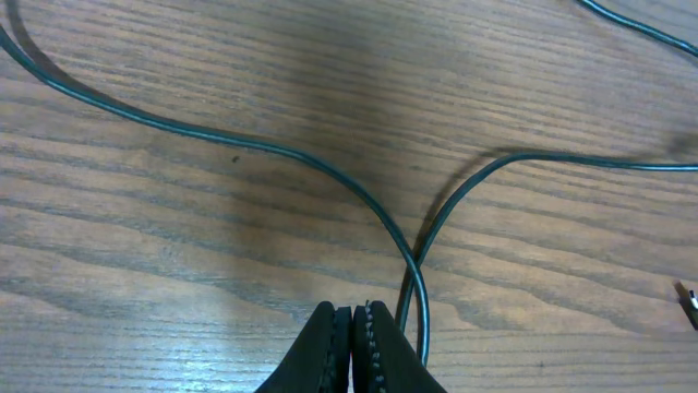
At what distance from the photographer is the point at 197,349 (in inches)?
5.76

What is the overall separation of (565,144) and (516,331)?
0.108 meters

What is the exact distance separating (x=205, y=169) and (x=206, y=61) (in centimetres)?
5.1

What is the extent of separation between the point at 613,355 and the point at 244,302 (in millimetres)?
194

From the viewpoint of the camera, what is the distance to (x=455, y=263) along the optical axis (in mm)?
176

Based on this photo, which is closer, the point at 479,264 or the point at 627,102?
the point at 479,264

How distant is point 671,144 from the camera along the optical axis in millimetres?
218

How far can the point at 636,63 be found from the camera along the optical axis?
0.729 ft

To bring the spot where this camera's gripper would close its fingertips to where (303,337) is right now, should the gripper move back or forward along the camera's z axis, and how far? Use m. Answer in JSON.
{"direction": "back", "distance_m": 0.023}

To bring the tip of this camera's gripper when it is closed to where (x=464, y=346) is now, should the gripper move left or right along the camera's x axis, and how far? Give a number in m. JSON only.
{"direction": "right", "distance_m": 0.055}

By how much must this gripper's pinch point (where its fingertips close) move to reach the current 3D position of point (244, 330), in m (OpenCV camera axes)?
(-0.045, 0.023, 0.056)

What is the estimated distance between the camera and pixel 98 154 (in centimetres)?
14.9

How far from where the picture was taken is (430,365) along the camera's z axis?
166 mm

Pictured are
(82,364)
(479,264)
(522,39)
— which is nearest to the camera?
(82,364)

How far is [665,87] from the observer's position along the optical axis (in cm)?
22.4

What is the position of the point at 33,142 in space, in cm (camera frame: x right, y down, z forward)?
(-13.1, -2.2, 14.4)

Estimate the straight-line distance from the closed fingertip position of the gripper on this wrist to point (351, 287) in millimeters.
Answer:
69

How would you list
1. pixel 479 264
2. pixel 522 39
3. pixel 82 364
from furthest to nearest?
pixel 522 39, pixel 479 264, pixel 82 364

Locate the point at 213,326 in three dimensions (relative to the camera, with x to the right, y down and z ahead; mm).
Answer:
(-58, 55, 149)

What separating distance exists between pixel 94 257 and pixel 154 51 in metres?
0.093

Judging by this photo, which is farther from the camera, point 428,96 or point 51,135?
point 428,96

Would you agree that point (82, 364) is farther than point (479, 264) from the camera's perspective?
No

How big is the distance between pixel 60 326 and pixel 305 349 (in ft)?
0.420

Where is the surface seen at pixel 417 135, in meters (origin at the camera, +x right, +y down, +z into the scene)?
(0.033, -0.031, 0.182)

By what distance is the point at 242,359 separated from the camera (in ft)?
0.490

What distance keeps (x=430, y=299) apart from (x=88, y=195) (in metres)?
0.157

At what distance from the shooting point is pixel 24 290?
13.6 cm
